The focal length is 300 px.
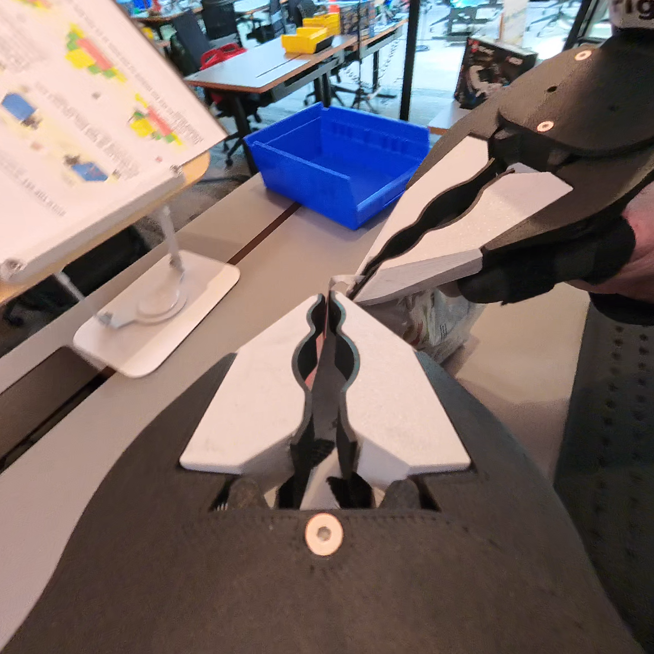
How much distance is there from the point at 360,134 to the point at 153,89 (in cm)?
40.0

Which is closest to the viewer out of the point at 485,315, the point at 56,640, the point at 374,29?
the point at 56,640

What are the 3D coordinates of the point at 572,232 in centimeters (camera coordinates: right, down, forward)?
(9.8, -3.8, 12.0)

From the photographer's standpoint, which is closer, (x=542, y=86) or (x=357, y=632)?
(x=357, y=632)

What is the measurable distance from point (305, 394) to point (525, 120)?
0.158 m

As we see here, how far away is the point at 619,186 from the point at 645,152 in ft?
0.053

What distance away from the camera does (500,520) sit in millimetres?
55

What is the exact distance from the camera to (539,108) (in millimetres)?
136

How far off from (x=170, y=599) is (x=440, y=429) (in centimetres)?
5.8

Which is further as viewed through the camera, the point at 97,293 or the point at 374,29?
the point at 374,29

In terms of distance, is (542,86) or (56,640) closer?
(56,640)

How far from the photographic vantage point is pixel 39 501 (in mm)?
314

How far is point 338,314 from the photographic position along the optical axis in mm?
118

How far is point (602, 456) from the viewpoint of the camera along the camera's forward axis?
0.902ft

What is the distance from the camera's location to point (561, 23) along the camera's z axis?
449.1 centimetres

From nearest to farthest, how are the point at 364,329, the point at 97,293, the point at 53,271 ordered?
the point at 364,329 < the point at 53,271 < the point at 97,293

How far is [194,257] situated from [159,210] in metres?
0.138

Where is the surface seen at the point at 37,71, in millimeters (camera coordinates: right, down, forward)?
(-303, -266, 312)

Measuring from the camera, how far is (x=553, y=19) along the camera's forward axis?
4.401 metres

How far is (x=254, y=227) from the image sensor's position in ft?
1.900

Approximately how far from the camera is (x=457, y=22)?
455.4 cm

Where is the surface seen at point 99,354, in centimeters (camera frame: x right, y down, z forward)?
(-31.8, 3.9, 41.9)

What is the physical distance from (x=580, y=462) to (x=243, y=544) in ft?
1.140
